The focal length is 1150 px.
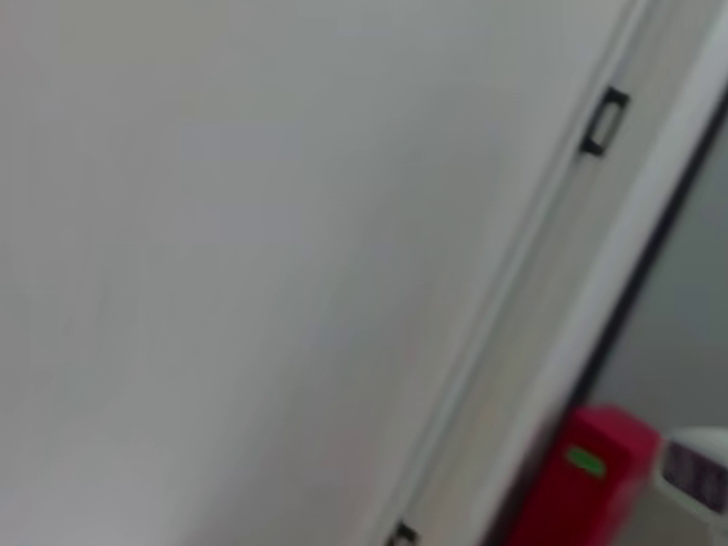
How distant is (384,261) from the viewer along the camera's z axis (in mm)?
894

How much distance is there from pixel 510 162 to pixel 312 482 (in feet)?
1.132

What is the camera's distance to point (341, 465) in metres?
1.053

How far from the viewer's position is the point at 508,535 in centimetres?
266.7

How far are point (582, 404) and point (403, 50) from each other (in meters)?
2.056

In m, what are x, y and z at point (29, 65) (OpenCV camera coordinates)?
(-0.119, -0.074, 0.413)

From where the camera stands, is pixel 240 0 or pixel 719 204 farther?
pixel 719 204

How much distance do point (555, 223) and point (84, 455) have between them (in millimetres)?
1380

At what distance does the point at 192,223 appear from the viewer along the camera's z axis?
57.9cm

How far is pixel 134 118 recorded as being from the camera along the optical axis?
48.8 cm

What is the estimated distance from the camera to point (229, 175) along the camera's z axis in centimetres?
59.3

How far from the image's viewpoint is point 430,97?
0.813 meters

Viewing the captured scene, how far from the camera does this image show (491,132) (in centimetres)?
99.6

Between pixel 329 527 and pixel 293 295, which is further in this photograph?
pixel 329 527

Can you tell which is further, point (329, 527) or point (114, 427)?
point (329, 527)

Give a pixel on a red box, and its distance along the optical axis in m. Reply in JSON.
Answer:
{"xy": [580, 487], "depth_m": 2.601}

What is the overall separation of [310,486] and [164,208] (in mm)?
499

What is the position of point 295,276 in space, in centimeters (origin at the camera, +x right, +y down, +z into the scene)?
(-4.4, 0.2, 73.9)
